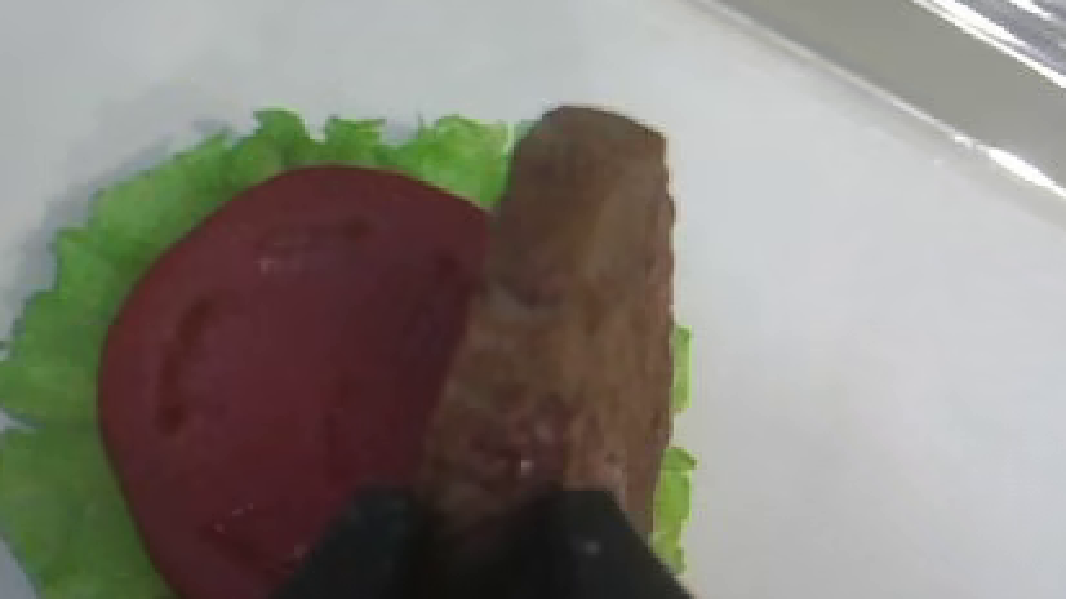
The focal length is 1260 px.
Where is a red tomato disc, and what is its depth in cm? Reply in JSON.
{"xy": [277, 360], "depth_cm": 20.9}
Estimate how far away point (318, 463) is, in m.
0.21
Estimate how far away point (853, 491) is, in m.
0.25
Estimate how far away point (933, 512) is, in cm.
24.9
